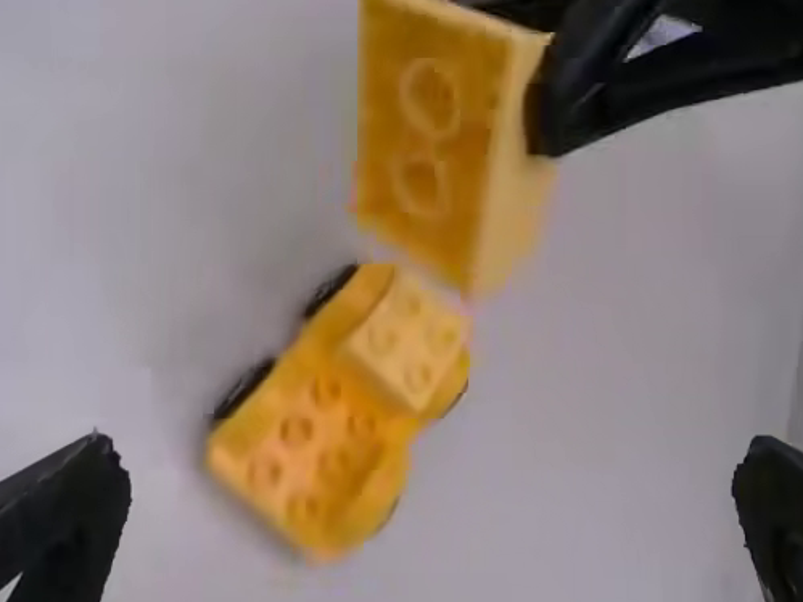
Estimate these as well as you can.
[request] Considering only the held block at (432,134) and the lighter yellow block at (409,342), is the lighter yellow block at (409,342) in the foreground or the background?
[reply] The background.
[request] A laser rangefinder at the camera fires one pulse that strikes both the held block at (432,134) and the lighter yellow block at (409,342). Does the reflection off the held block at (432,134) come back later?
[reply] No.
